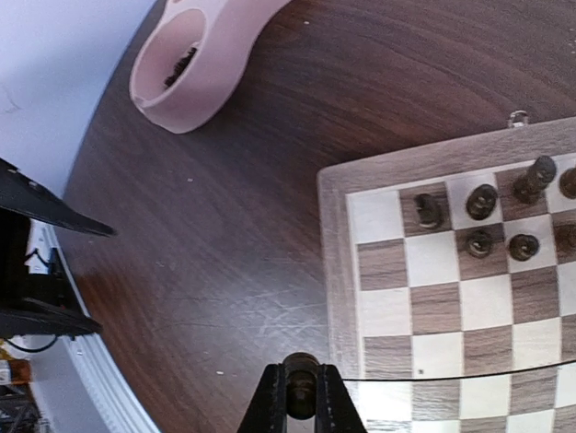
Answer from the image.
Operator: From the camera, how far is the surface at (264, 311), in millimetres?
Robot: 250 millimetres
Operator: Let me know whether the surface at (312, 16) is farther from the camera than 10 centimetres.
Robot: Yes
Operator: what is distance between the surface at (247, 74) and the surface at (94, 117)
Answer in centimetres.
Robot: 38.4 centimetres
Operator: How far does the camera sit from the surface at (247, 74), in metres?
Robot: 0.297 metres
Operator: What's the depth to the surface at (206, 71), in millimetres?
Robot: 277 millimetres
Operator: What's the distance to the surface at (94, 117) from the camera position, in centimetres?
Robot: 49.5 centimetres
